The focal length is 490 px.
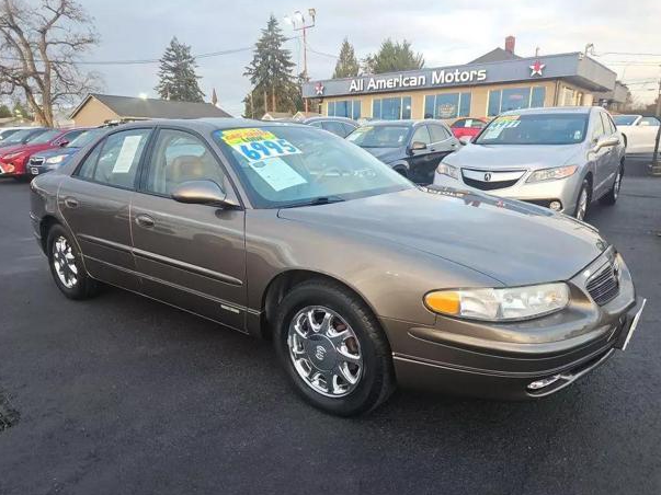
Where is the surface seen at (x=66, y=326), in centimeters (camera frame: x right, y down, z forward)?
(-207, 62, 379)

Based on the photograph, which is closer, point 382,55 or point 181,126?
point 181,126

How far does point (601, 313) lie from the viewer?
7.52ft

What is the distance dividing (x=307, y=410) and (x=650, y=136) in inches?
784

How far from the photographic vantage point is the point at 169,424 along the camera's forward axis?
254 centimetres

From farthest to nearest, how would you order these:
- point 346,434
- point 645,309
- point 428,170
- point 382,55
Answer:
1. point 382,55
2. point 428,170
3. point 645,309
4. point 346,434

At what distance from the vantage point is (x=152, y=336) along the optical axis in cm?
359

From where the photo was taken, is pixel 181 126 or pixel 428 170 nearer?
pixel 181 126

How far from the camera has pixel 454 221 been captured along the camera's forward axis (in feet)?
8.69

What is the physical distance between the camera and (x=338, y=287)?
242 centimetres

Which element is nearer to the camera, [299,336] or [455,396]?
[455,396]

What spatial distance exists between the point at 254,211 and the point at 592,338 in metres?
1.82

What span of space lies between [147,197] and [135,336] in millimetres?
1056

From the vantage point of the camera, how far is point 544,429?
2463mm

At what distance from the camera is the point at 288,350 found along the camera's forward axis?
8.93 ft

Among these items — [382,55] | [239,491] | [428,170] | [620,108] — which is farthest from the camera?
[382,55]

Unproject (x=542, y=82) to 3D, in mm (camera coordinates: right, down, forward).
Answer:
(11397, -8887, 26325)

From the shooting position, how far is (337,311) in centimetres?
241

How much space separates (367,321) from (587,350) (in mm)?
992

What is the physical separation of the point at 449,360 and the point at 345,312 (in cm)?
54

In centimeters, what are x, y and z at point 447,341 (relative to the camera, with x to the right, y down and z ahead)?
(51, 41, 212)

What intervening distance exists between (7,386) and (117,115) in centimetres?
5015

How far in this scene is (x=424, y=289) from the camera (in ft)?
7.04
